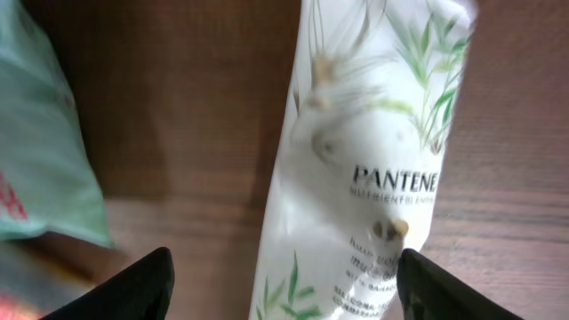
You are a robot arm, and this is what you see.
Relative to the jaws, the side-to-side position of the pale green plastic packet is 9.0 centimeters to the left.
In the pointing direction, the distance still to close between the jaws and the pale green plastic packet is 2.4 centimeters.
